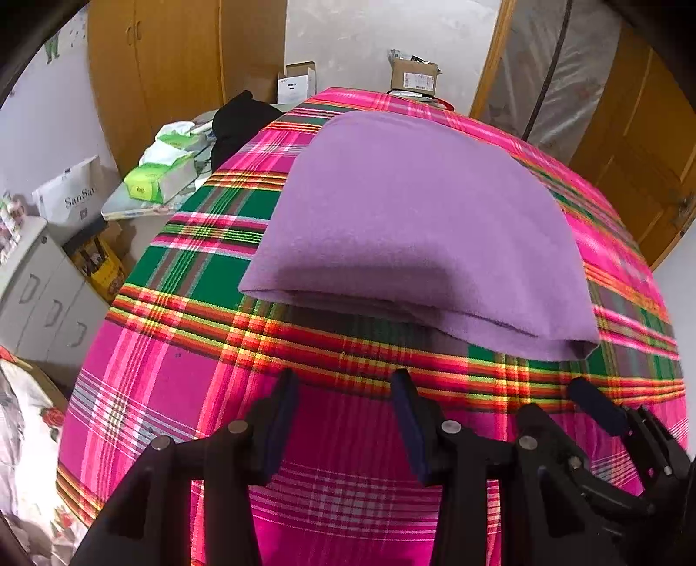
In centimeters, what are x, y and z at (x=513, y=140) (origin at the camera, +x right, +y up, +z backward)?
(35.9, 35.1, -40.9)

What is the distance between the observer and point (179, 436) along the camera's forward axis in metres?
0.10

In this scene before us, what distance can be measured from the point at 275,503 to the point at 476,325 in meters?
0.13

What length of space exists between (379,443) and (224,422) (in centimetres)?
7.5

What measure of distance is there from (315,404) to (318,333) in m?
0.04

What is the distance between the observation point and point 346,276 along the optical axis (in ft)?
0.41

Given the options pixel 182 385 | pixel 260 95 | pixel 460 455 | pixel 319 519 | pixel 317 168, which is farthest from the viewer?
pixel 260 95

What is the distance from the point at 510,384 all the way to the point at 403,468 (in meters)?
0.08

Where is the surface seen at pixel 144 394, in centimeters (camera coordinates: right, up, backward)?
(-11.1, -4.9, -11.2)

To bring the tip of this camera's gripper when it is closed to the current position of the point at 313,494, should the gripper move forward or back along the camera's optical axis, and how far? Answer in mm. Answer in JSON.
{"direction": "back", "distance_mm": 32}

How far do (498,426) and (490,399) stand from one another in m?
0.02

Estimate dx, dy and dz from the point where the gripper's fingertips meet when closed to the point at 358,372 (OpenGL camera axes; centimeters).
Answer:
(0.7, 0.1, -0.2)

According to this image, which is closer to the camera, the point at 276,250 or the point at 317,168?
the point at 276,250

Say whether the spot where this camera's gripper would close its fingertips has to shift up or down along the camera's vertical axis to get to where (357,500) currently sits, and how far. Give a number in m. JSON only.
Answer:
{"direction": "down", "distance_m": 0.054}

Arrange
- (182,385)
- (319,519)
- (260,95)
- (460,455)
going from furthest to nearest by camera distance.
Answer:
(260,95) → (182,385) → (319,519) → (460,455)

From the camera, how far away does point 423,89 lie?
83.8 centimetres

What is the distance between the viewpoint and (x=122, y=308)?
136mm

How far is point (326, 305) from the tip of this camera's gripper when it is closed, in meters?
0.04

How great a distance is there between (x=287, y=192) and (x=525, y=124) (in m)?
1.80

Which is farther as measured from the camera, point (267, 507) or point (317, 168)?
point (317, 168)

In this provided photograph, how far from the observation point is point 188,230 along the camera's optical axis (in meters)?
0.18

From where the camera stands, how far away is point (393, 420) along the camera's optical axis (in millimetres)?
121

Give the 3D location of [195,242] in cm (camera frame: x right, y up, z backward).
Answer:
(-10.8, 4.5, -17.0)

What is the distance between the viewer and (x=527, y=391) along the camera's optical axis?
13.1cm

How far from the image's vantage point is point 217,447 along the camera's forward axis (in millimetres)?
67

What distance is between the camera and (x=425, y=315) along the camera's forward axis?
133 mm
